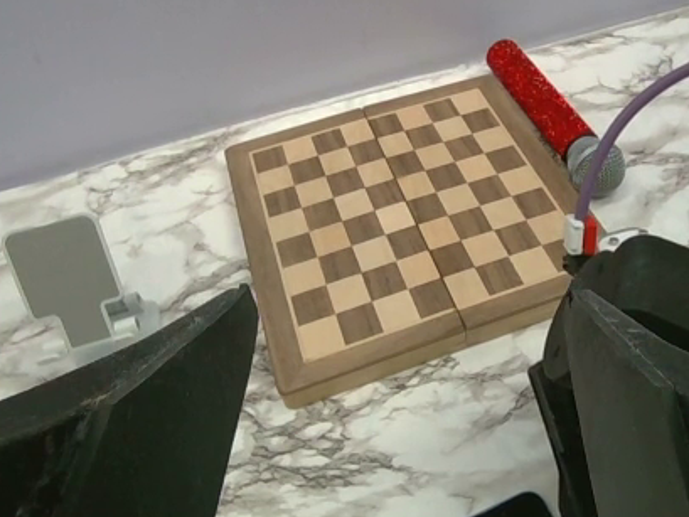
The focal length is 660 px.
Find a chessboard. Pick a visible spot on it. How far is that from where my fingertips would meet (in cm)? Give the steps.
Where the fingertips would meet: pixel (409, 307), depth: about 14.9 cm
Chessboard: pixel (401, 219), depth: about 57.4 cm
Forward = object depth - fingertip depth = 57.4 - 14.9 = 42.5 cm
Right of the fingertips: about -2.5 cm
Down from the fingertips: about -2.2 cm
Total distance = sqrt(forward^2 + right^2 + down^2) = sqrt(42.5^2 + (-2.5)^2 + (-2.2)^2) = 42.6 cm
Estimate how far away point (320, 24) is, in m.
0.676
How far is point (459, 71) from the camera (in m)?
0.758
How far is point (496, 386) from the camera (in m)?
0.491
